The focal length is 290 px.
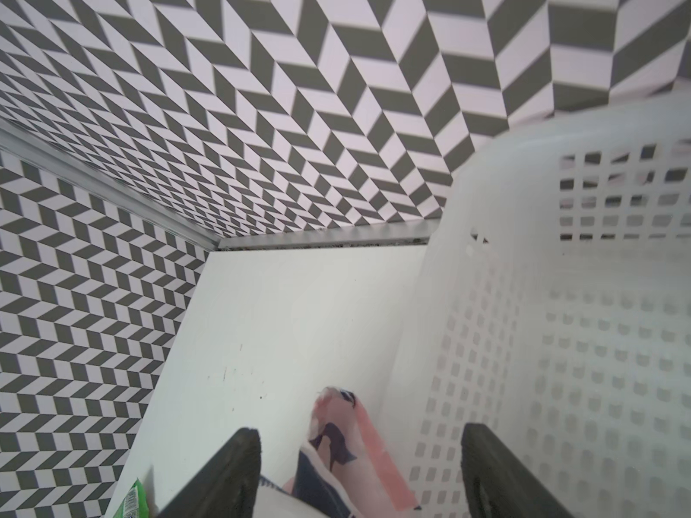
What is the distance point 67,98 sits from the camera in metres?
0.28

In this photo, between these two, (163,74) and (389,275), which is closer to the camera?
(163,74)

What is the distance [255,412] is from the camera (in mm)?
324

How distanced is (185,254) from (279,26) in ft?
1.73

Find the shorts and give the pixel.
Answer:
(337, 435)

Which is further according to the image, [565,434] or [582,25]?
[565,434]

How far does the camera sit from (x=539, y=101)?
0.17m

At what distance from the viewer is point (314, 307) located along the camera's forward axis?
0.34 metres

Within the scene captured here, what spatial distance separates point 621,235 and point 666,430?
0.335ft

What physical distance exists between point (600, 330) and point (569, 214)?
0.07 metres

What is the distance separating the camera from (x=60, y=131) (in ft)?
1.17

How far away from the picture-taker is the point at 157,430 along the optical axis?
424 millimetres

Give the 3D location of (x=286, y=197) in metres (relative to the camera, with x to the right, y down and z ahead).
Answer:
(-0.073, -0.069, 0.349)

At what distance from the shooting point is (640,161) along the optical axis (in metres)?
0.15

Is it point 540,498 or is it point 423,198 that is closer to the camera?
point 540,498

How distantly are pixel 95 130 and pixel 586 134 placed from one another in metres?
0.46

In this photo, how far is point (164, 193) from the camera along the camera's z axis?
1.495 feet

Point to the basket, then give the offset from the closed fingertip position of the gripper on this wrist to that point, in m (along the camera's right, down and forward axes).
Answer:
(578, 314), offset (0.157, -0.018, 0.112)

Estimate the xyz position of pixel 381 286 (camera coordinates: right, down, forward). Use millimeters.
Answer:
(36, 27, 305)
